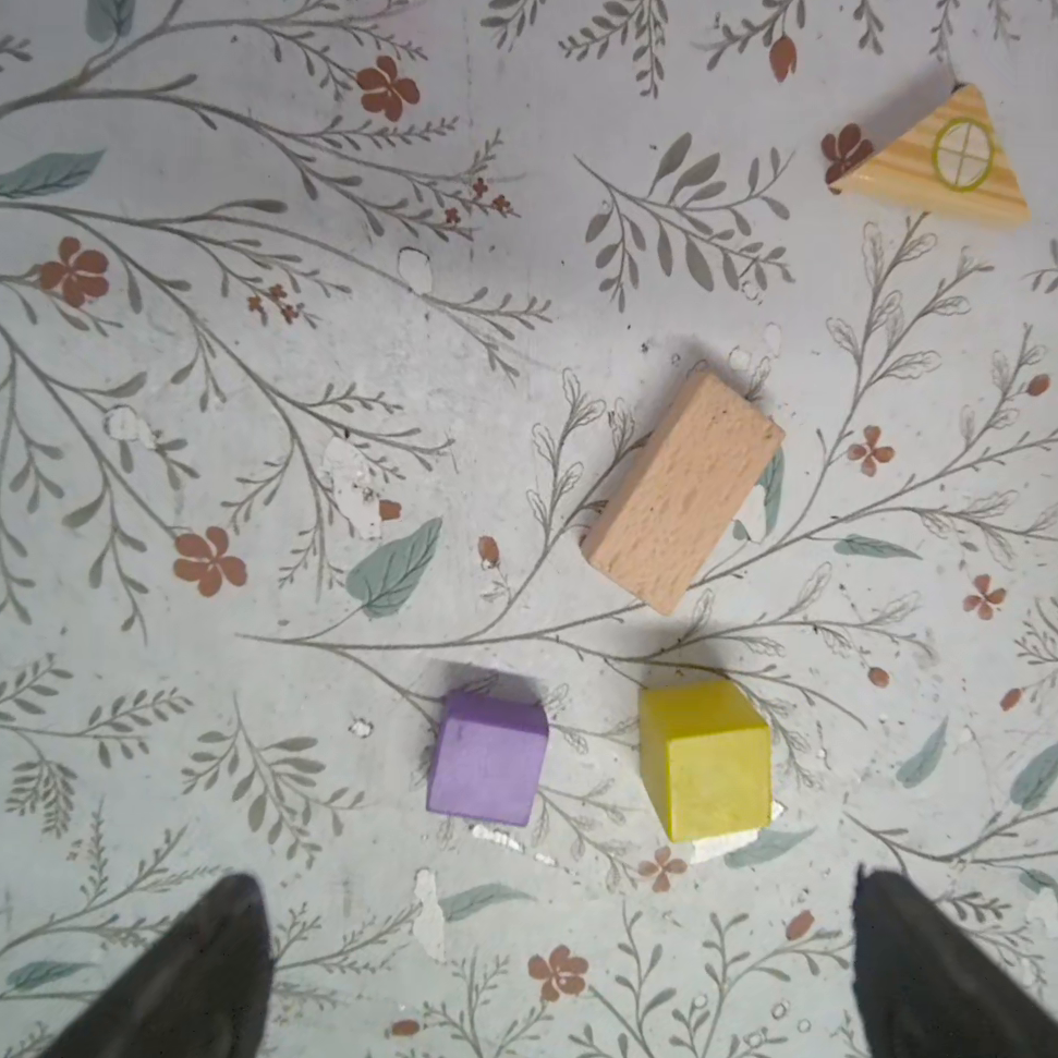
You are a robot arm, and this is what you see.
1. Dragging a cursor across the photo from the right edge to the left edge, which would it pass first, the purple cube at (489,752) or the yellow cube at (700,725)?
the yellow cube
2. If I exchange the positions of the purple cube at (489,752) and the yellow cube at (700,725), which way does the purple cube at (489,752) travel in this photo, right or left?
right
